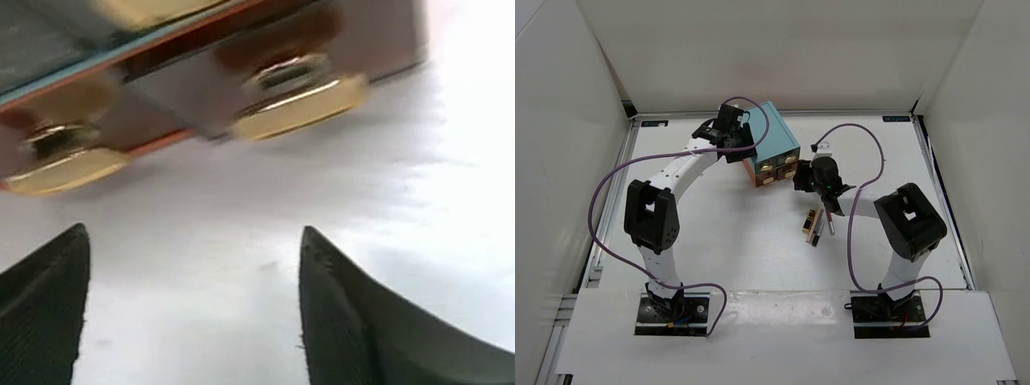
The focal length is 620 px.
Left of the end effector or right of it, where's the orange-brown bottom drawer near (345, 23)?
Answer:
right
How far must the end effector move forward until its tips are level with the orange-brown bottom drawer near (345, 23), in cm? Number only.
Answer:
5.5
